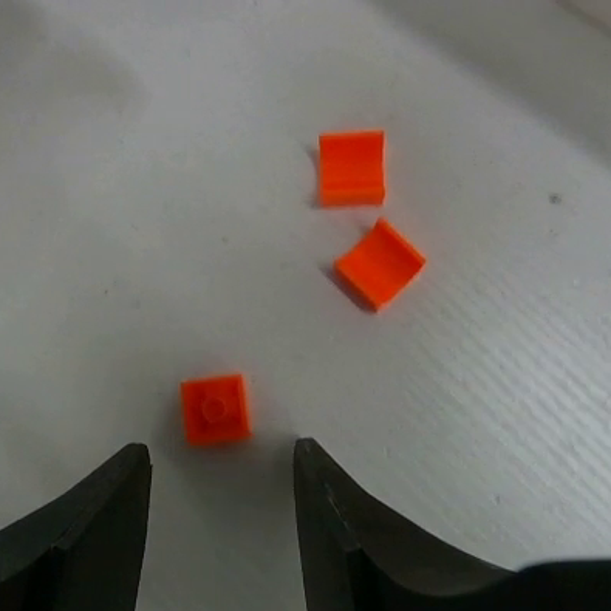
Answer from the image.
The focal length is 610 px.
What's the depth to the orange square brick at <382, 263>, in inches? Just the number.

5.8

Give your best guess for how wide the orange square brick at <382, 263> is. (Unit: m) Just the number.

0.016

